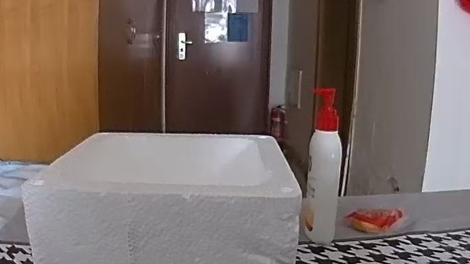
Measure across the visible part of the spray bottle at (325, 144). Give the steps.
True size ≈ 20.0 cm
Endpoints: (319, 242), (330, 88)
Size in the image = √((330 - 319)² + (242 - 88)²) = 154 px
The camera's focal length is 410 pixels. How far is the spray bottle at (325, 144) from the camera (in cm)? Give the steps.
Distance = focal length · true size / size in the image = 410 · 20.0 / 154 = 53.2 cm
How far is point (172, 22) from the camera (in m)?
3.756
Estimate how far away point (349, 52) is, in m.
2.595
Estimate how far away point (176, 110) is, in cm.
397.2
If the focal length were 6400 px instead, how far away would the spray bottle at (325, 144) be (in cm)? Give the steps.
Distance = focal length · true size / size in the image = 6400 · 20.0 / 154 = 831.2 cm
